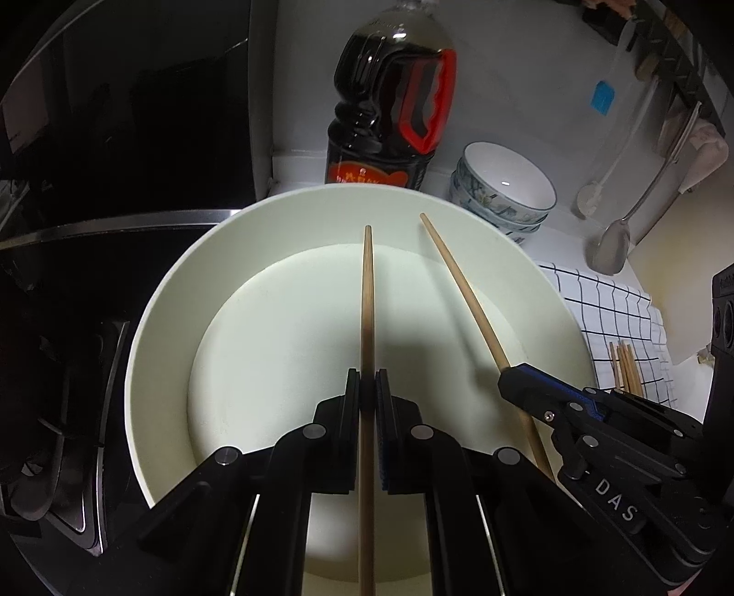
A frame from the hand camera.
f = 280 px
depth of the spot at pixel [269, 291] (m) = 0.20
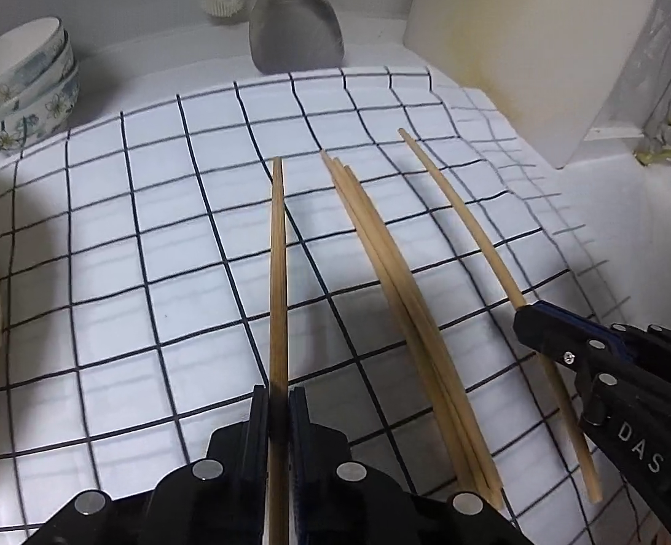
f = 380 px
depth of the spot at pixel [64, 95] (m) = 0.22
